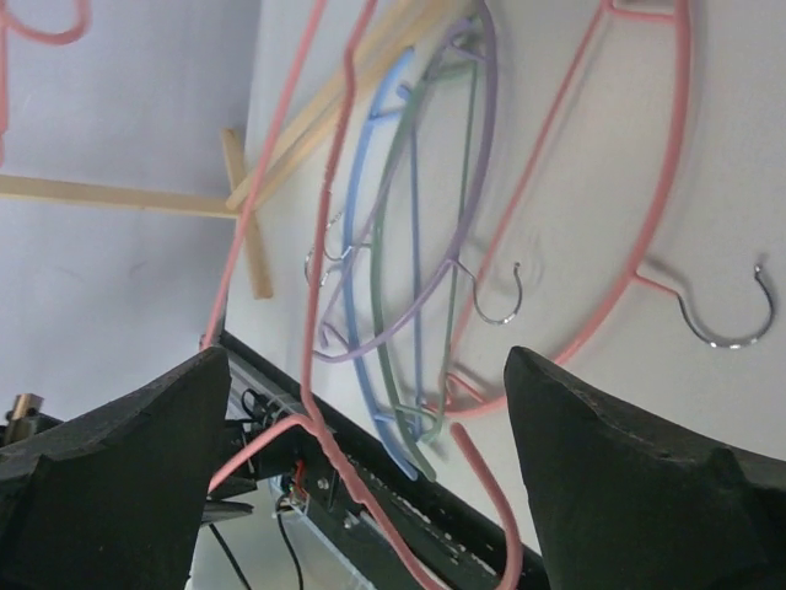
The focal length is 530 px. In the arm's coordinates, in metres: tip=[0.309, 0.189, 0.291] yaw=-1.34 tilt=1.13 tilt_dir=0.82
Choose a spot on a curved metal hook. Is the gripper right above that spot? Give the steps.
Curved metal hook: at (721, 343)
Going straight down, the gripper lands at: (708, 310)
Gap right in the image ~ 0.009 m
Gap up in the image ~ -0.020 m
Image right, in the arm's axes = (cos(yaw), sin(yaw)) = (cos(-1.34), sin(-1.34)) = (0.229, -0.973)
Image up, in the arm's axes = (-sin(yaw), cos(yaw)) = (0.973, 0.229)
Move = gap right * image right + gap up * image up = 0.009 * (0.229, -0.973) + (-0.020) * (0.973, 0.229) = (-0.017, -0.013) m
Goal = tip + move = (0.309, 0.189) + (-0.017, -0.013) = (0.292, 0.176) m
Length of the move = sqrt((-0.017)**2 + (-0.013)**2) = 0.021 m
Lined up (within 0.02 m)? 0.021 >= 0.02, so no
